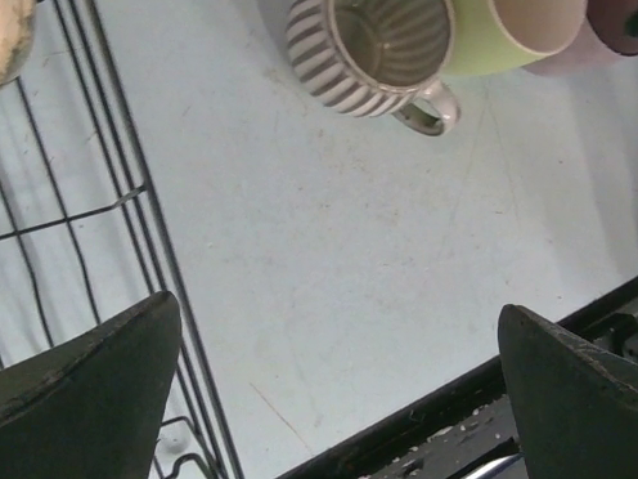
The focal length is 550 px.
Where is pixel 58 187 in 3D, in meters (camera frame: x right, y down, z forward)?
(-0.155, -0.031, 0.336)

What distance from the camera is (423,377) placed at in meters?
0.435

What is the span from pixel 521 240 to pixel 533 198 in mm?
37

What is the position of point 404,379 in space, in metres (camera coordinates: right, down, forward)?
(0.067, 0.110, 0.429)

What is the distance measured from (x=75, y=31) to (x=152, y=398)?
0.283 m

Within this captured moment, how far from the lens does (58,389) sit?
0.290 feet

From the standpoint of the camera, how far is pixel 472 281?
1.476ft

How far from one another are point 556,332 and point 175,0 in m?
0.329

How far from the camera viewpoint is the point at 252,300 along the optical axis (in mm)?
382

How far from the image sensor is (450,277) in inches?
17.37

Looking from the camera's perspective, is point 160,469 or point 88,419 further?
point 160,469

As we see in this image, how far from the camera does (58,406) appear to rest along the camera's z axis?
8.7 cm

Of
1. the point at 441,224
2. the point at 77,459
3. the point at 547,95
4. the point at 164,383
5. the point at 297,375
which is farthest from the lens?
the point at 547,95

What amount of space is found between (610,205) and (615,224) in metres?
0.020

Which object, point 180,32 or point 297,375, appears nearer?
point 180,32

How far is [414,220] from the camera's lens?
427 mm

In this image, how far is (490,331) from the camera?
45.9 cm

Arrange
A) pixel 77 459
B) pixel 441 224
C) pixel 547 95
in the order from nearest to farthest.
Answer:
pixel 77 459 < pixel 441 224 < pixel 547 95

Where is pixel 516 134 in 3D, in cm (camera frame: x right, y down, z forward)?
(16.7, -8.8, 46.1)

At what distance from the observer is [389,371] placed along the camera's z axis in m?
0.423

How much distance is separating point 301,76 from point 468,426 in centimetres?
30.8

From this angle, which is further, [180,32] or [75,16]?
[180,32]

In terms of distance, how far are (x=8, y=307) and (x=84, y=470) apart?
270 millimetres
